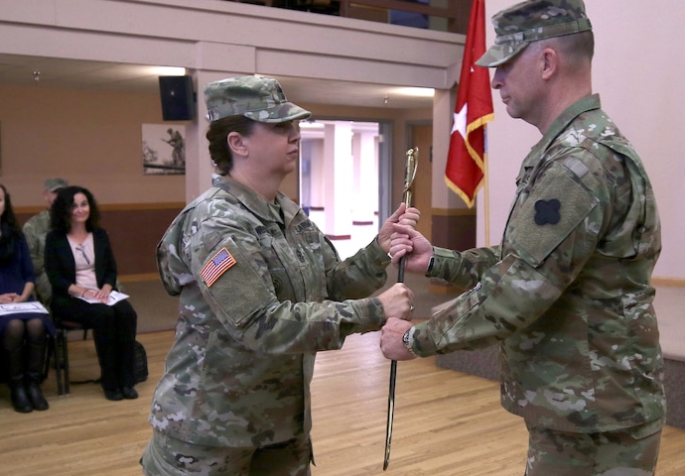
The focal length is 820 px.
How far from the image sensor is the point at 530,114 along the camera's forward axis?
6.53ft

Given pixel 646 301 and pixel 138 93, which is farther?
pixel 138 93

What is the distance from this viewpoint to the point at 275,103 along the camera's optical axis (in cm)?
211

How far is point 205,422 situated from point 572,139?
1093 millimetres

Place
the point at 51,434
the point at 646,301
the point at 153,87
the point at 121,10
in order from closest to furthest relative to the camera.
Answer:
1. the point at 646,301
2. the point at 51,434
3. the point at 121,10
4. the point at 153,87

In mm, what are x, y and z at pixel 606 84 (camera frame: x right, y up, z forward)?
(2375, 1381, 7356)

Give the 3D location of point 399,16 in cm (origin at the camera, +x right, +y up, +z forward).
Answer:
(88, 341, 1266)

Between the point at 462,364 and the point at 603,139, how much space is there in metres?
4.37

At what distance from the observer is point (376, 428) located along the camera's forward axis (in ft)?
15.0

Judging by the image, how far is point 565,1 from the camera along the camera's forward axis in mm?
1921

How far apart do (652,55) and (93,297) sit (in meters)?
5.07

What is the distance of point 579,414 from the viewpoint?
5.82 feet

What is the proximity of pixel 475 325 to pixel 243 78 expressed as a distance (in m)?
0.90

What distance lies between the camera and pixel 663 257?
7.28 m

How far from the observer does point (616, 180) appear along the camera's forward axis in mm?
1774

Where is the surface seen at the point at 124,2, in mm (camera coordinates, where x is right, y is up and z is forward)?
(-1819, 1968, 6937)

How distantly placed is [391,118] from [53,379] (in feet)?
27.3

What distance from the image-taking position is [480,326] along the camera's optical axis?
5.80 ft

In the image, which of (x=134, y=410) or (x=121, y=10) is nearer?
(x=134, y=410)

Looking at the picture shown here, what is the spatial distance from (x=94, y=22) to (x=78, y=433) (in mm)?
3680

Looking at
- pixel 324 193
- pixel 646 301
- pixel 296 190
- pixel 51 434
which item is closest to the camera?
pixel 646 301

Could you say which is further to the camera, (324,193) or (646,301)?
(324,193)

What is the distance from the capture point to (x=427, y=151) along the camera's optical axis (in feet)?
44.0
